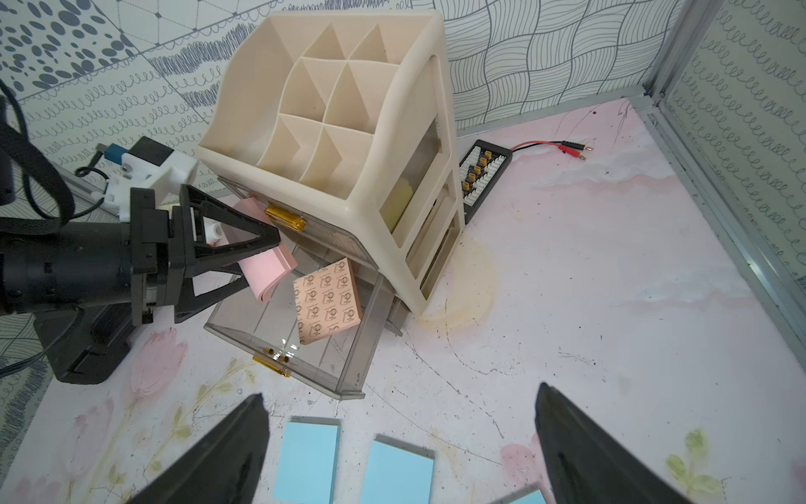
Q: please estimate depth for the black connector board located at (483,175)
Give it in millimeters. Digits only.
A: 464
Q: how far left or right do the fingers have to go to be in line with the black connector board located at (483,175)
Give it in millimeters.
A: right: 136
